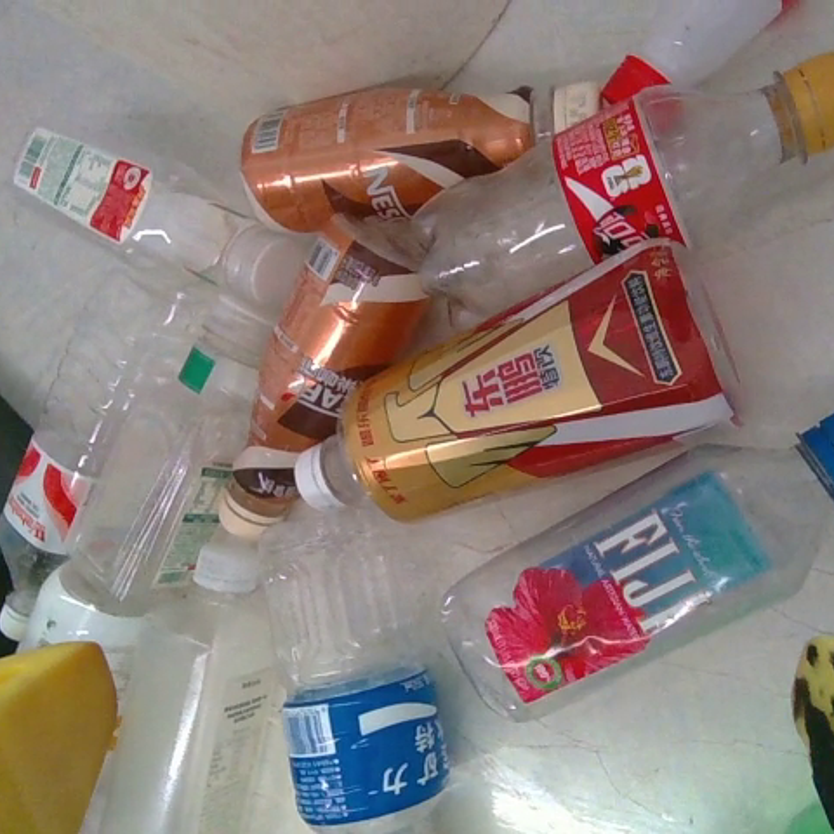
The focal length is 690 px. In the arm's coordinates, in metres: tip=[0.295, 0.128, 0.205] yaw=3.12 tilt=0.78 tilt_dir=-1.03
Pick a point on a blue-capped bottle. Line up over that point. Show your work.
Blue-capped bottle: at (642, 582)
Spot straight below the gripper: (658, 598)
Offset right in the image ≈ -0.005 m
Offset up in the image ≈ 0.005 m
Image right, in the arm's axes = (cos(yaw), sin(yaw)) = (cos(3.12), sin(3.12)) = (-1.000, 0.022)
Image up, in the arm's axes = (-sin(yaw), cos(yaw)) = (-0.022, -1.000)
Move = offset right · image right + offset up · image up = -0.005 · (-1.000, 0.022) + 0.005 · (-0.022, -1.000) = (0.005, -0.005) m
Target = tip + move = (0.295, 0.128) + (0.005, -0.005) = (0.300, 0.123) m
Distance to move = √(0.005² + (-0.005)²) = 0.007 m
Lined up before the move (within 0.02 m)? 0.007 < 0.02, so yes
